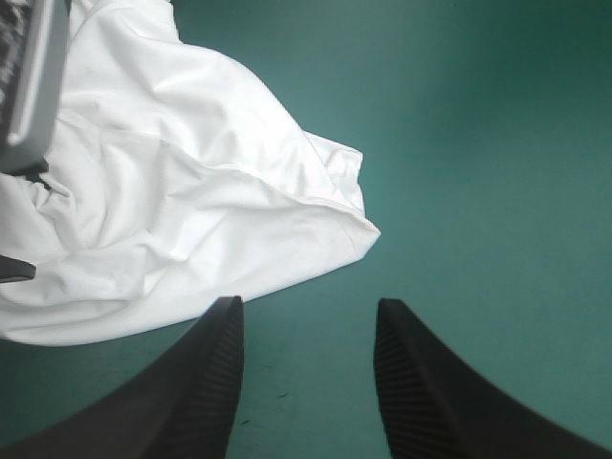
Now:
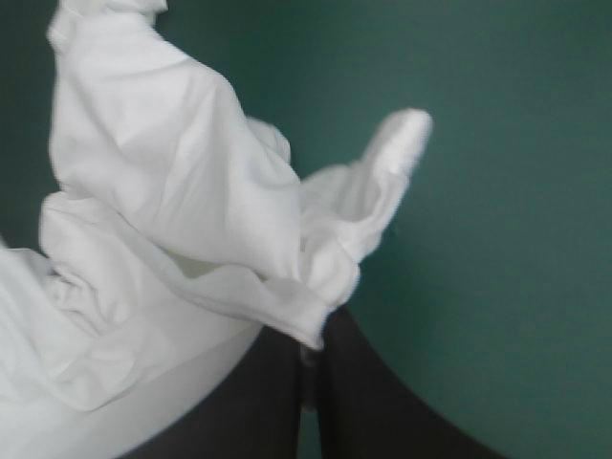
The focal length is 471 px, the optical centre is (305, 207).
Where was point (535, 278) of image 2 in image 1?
[422, 256]
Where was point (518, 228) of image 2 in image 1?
[416, 219]
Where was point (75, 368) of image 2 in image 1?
[45, 270]
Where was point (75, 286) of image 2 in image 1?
[61, 197]
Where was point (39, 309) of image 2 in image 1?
[19, 211]
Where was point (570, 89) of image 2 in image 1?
[455, 136]
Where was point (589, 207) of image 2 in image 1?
[459, 213]
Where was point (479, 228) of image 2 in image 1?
[391, 215]
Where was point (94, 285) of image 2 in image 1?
[84, 198]
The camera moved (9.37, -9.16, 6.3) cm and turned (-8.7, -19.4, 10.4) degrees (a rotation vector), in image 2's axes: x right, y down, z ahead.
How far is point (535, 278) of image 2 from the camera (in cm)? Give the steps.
Match in image 1: (422, 256)
Lens distortion: small
Without the rotation = (422, 256) rotated by (8.7, 19.4, -10.4) degrees = (616, 144)
Shift in y = 144 − 278 = -134 px
Pixels from centre = 144 − 207 = -63 px
Depth = (focal length × move down − pixels from centre × move ahead) / shift = (471 × (-9.16) − (-63) × 6.3) / (-134) = (-4314.36 − (-396.9)) / (-134) = -3917.46 / (-134) = 29.2 cm
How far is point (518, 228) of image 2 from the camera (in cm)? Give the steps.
Match in image 1: (416, 219)
Lens distortion: small
Without the rotation = (416, 219) rotated by (8.7, 19.4, -10.4) degrees = (602, 103)
Shift in y = 103 − 228 = -125 px
Pixels from centre = 103 − 207 = -104 px
Depth = (focal length × move down − pixels from centre × move ahead) / shift = (471 × (-9.16) − (-104) × 6.3) / (-125) = (-4314.36 − (-655.2)) / (-125) = -3659.16 / (-125) = 29.3 cm
